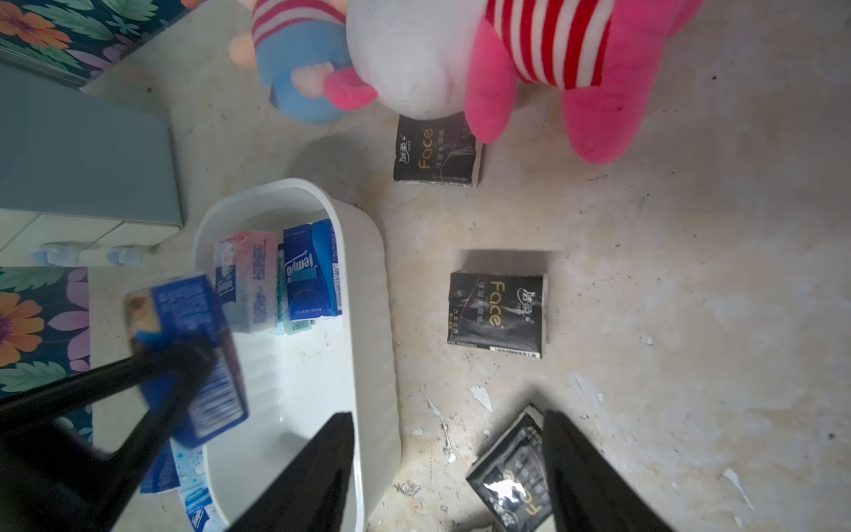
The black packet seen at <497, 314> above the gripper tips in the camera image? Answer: yes
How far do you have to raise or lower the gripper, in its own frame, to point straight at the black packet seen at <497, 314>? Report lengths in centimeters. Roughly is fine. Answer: down by 2
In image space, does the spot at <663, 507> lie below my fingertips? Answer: yes
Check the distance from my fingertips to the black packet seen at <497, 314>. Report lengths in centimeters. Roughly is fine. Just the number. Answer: 10
